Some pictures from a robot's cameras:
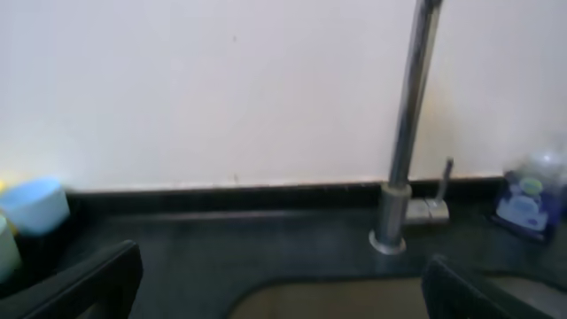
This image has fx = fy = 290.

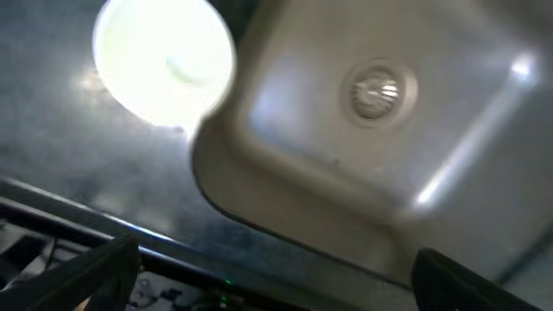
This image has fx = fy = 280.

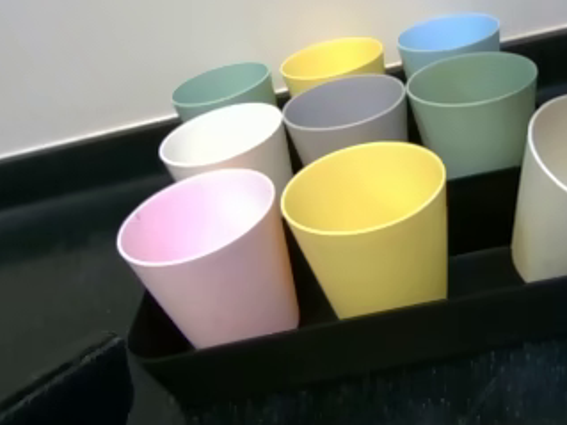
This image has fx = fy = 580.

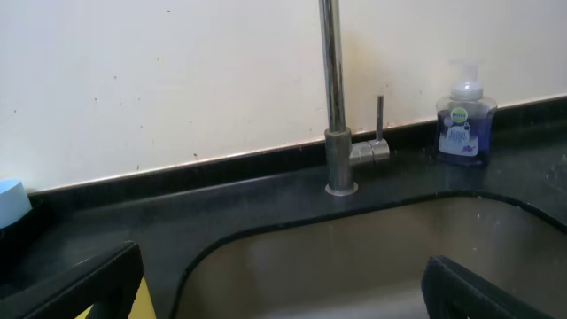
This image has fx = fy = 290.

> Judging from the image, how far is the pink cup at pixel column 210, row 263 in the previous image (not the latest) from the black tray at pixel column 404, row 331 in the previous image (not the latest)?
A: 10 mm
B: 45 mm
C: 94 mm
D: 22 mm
C
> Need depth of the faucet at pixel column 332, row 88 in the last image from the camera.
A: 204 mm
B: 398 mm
B
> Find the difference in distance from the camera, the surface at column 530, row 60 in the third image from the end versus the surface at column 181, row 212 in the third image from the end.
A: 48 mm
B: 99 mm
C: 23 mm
B
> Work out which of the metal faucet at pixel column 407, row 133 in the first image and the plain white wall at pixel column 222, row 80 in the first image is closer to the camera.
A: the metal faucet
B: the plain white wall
A
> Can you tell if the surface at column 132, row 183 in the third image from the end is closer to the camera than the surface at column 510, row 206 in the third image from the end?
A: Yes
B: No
A
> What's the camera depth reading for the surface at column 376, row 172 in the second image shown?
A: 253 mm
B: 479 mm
B
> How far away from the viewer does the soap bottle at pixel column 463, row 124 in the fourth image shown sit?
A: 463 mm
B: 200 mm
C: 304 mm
A
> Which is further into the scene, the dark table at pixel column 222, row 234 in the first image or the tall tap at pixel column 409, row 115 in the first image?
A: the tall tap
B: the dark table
B
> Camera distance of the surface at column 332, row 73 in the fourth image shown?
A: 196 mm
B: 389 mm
B
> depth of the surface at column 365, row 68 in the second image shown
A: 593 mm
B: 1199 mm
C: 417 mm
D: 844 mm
C
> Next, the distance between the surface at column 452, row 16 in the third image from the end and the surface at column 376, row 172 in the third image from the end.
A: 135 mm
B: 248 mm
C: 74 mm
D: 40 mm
B
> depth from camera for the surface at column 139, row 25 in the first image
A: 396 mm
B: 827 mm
A
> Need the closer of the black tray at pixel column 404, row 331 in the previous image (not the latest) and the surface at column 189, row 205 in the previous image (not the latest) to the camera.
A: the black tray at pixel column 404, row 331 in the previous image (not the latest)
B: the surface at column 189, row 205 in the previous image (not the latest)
A
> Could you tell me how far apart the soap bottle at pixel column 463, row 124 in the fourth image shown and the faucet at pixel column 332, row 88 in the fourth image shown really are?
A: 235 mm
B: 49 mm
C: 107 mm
A
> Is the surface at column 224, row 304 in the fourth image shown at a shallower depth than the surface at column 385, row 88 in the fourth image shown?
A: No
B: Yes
B
